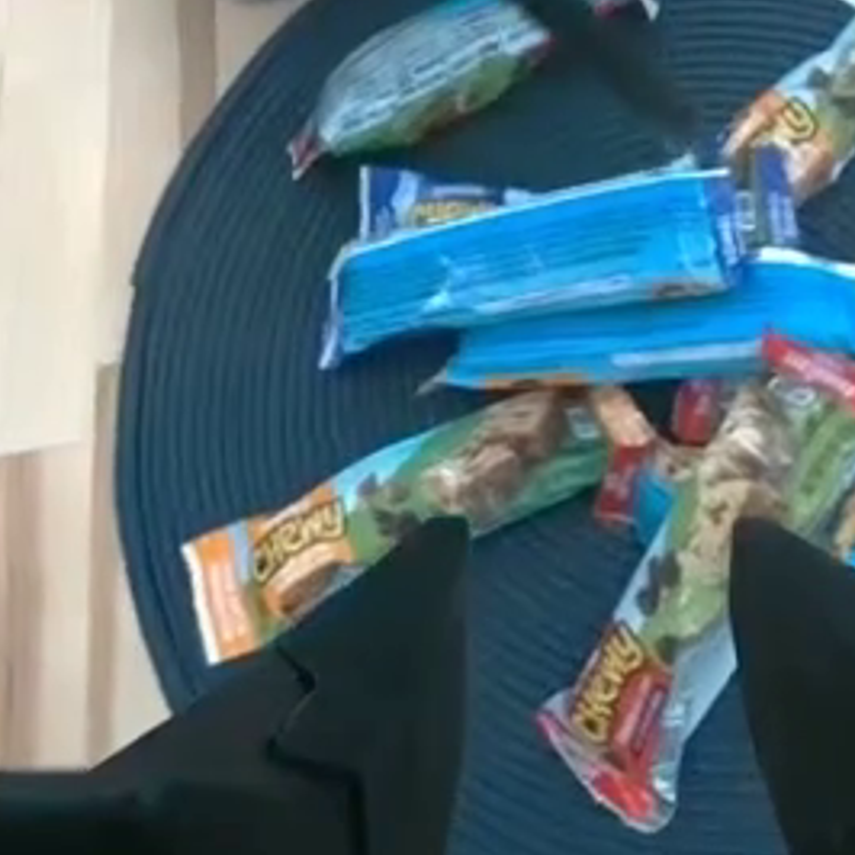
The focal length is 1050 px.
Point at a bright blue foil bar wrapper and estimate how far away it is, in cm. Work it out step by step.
Position in the image: (631, 239)
Endpoints: (514, 204), (535, 314)
Span in pixels = sqrt((535 - 514)^2 + (314 - 204)^2) = 112 px
True span: about 3.2 cm
Depth = focal length * true span / span in pixels = 1050 * 3.2 / 112 = 30.0 cm
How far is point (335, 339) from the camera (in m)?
0.33
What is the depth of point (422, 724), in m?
0.08
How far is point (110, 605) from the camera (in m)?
0.33
